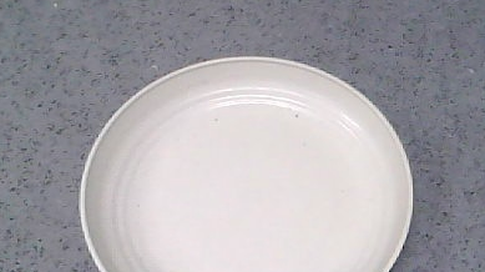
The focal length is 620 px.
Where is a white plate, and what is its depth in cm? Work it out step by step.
Location: (247, 187)
Endpoints: (81, 200), (412, 200)
Apparent span = 412 − 81 = 331 px
Real span ≈ 19.3 cm
Distance = focal length × real span / apparent span = 620 × 19.3 / 331 = 36.2 cm
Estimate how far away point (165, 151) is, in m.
0.40
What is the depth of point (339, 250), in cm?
37.7
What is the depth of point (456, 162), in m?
0.43
